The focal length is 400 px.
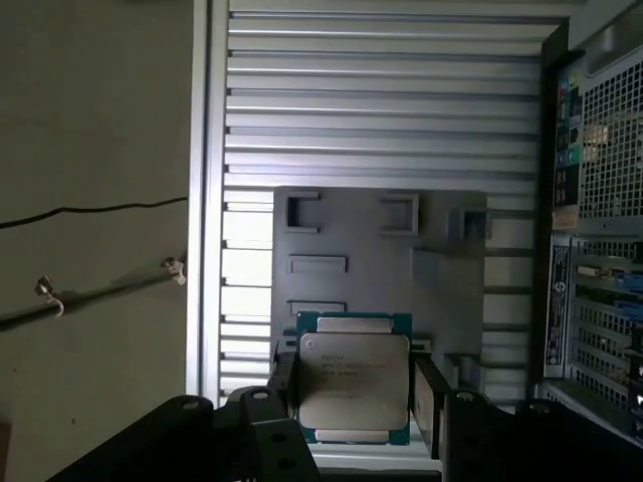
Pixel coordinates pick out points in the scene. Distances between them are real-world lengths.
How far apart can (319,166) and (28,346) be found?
1362 mm

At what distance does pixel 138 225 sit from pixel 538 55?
1.19 meters

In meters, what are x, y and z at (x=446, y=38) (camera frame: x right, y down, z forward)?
(0.127, -0.212, 0.403)

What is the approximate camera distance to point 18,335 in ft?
4.21

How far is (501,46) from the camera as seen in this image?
40.1 centimetres

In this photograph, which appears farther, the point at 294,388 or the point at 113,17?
the point at 113,17

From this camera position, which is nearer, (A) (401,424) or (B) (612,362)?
(A) (401,424)

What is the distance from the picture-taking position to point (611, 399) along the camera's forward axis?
1.071 ft

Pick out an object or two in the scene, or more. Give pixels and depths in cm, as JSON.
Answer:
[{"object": "grey fixture plate", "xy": [382, 257], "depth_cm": 40.6}, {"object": "cpu", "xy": [355, 367], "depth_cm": 15.5}]

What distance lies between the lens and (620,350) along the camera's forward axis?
0.32 m

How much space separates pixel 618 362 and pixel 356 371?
0.28m

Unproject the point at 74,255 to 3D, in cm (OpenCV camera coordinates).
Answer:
(-79.9, 3.2, 127.0)

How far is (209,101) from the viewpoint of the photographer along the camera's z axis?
41.7 cm

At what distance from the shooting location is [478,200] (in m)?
0.41

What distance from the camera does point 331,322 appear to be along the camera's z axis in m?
0.16

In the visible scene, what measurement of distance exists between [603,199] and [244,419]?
33.5cm

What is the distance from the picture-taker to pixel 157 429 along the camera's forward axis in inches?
3.62

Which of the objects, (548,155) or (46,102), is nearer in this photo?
(548,155)
